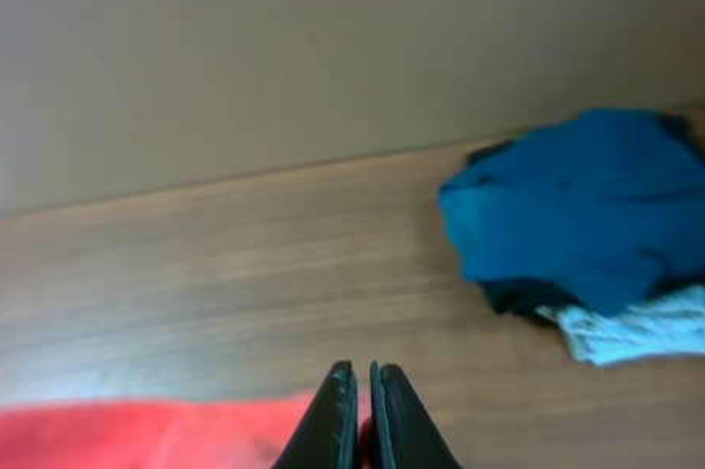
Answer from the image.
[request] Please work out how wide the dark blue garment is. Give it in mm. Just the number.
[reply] 279
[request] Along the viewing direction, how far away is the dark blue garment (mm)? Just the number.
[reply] 506
